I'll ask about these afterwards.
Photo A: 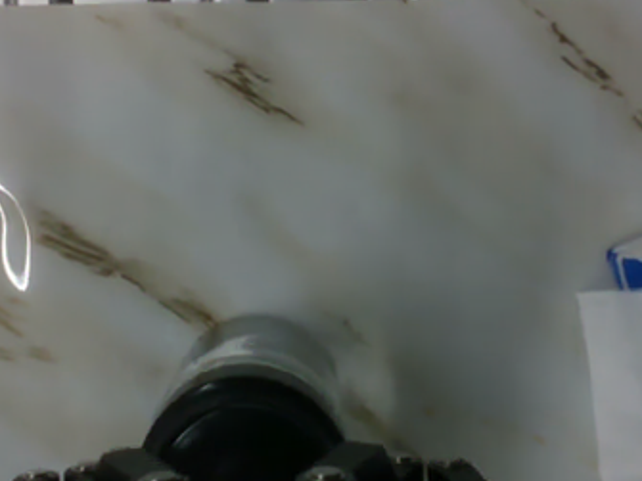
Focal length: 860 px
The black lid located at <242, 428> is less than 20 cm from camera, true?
No.
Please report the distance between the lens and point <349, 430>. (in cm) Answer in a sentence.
The camera is 36.1 cm from point <349, 430>.
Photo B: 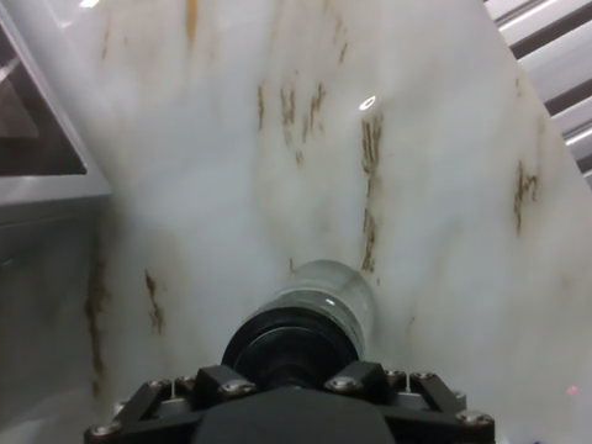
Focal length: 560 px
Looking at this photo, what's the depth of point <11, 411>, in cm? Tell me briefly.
Roughly 41.8 cm.
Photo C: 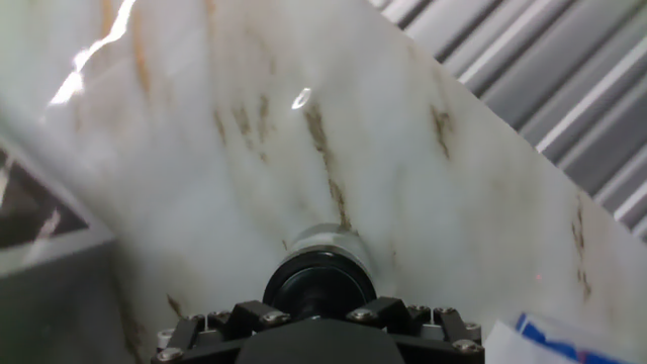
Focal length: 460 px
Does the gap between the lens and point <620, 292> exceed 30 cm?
Yes.
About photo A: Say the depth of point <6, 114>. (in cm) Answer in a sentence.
Point <6, 114> sits about 34.3 cm away.
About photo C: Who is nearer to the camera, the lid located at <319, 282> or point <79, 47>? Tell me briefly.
Should be the lid located at <319, 282>.
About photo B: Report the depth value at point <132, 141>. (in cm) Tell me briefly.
Looks like 37.8 cm.
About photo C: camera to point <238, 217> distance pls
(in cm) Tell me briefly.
Looks like 36.5 cm.
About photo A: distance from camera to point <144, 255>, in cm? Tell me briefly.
35.1 cm.
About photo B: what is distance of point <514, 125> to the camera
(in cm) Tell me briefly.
About 33.4 cm from the camera.
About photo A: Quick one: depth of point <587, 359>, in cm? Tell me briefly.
Depth: 36.2 cm.
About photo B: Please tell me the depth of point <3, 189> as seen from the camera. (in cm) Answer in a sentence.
Point <3, 189> sits about 26.3 cm away.
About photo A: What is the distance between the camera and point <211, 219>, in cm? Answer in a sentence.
The depth is 35.1 cm.
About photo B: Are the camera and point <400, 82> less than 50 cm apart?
Yes.
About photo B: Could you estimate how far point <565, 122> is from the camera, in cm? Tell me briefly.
Close to 33.1 cm.
